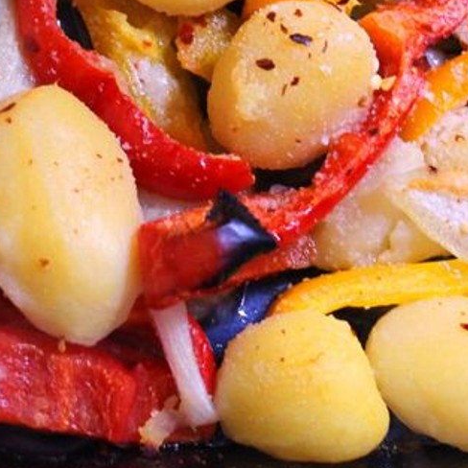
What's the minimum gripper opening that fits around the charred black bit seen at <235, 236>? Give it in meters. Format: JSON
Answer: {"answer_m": 0.015}
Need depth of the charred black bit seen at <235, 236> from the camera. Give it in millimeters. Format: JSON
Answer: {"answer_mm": 451}
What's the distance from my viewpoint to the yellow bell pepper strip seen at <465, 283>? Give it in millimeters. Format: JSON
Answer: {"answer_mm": 489}
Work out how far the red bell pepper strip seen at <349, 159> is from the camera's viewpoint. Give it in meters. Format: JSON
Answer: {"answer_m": 0.490}
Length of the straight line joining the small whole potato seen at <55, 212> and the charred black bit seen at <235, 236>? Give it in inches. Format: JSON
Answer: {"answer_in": 1.4}
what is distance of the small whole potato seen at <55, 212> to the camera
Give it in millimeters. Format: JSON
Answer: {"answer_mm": 451}
